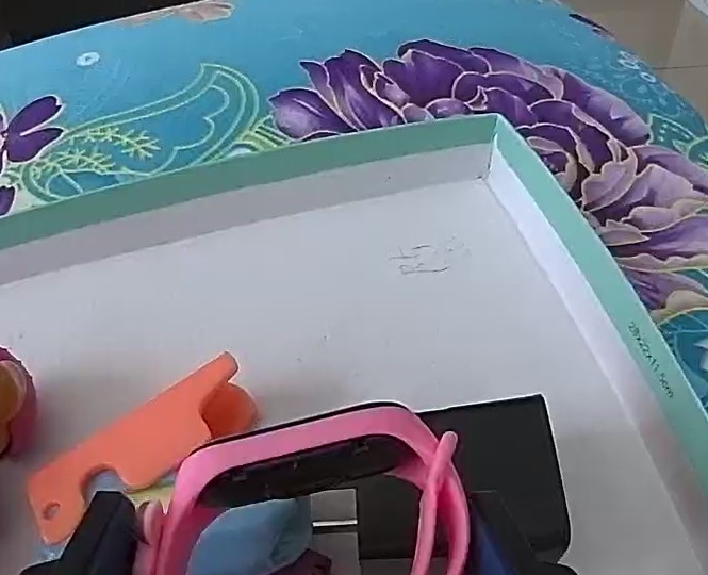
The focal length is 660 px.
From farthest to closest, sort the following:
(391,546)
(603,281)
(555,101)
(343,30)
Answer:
(343,30), (555,101), (603,281), (391,546)

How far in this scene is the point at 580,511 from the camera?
0.171 m

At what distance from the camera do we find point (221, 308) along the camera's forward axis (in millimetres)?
219

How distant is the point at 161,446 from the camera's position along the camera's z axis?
0.157m

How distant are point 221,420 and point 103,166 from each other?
152 mm

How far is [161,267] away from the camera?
0.757 ft

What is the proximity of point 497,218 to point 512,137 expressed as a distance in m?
0.032

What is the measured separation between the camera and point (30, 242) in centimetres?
22.0

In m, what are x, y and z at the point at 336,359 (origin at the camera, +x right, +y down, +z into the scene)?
(-0.005, 0.023, 0.206)

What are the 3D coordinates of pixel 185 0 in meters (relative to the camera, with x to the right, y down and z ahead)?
(-0.344, -0.619, 1.267)

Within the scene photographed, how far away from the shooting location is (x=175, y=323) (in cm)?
21.5

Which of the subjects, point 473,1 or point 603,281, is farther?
point 473,1

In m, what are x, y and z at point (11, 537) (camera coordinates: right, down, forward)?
(-0.100, 0.073, 0.163)

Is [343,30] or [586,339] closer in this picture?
[586,339]

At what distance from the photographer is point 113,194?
0.220m

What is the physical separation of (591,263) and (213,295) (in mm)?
128

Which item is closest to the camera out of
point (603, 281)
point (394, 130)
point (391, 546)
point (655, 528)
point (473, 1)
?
point (391, 546)

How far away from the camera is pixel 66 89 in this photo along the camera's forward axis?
0.304m

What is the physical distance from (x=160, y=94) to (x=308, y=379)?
0.176 metres

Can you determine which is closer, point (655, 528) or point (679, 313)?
point (655, 528)

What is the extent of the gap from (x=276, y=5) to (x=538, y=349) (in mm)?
254

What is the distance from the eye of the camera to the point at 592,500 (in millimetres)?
173
